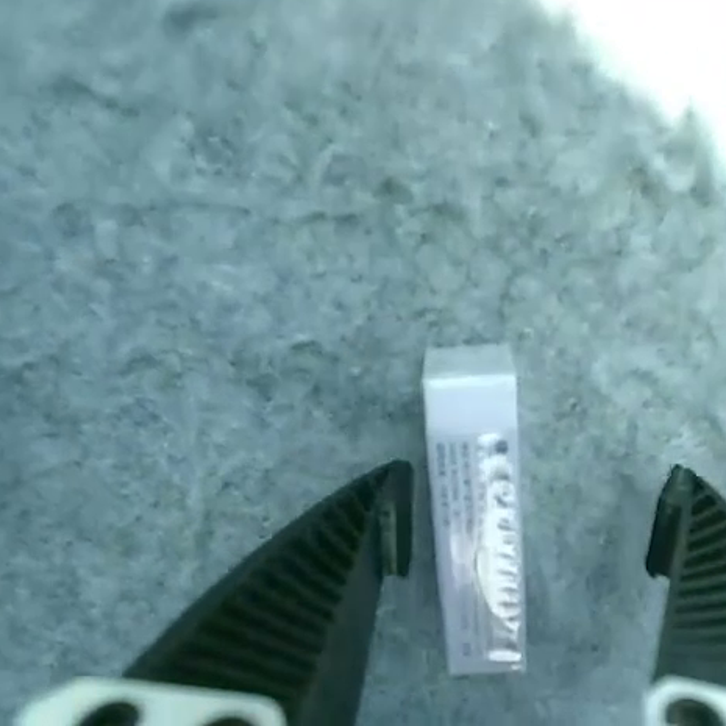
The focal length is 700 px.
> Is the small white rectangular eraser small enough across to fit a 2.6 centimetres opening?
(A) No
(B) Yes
B
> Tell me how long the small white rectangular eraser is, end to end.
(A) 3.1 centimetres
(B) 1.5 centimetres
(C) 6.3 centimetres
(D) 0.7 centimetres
C
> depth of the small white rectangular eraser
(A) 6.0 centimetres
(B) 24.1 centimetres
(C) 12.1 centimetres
C
